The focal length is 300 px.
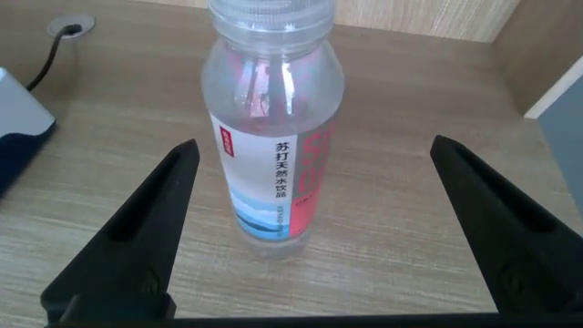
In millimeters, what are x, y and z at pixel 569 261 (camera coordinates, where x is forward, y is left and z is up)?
(66, -63, -22)

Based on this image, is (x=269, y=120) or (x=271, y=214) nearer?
(x=269, y=120)

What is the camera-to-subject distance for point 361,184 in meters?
0.31

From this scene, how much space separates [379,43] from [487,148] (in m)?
0.20

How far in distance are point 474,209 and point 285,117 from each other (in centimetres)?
7.0

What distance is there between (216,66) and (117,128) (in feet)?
0.89

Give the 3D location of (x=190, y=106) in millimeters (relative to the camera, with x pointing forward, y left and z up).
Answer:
(362, 120, 69)

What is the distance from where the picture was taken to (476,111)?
35.4 centimetres

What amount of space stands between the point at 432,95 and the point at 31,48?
0.54m

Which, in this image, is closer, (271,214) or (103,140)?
(271,214)

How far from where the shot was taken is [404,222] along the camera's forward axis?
28.2 cm

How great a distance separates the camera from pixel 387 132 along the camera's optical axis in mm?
349

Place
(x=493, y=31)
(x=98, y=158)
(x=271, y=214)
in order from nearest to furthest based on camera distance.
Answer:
(x=271, y=214), (x=98, y=158), (x=493, y=31)

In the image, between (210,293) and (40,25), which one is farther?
(40,25)

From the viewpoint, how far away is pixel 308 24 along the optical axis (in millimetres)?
95

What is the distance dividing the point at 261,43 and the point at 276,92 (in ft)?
0.06

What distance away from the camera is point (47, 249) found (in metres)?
0.24

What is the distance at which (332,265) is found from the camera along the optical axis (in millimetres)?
250

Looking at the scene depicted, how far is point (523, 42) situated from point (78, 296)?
46.6 cm

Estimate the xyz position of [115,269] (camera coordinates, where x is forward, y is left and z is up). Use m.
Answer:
(0.067, 0.040, -0.024)

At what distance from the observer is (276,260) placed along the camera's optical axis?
0.25m

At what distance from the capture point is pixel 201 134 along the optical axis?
332 mm

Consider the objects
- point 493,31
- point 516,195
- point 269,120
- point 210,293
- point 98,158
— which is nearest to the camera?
point 516,195
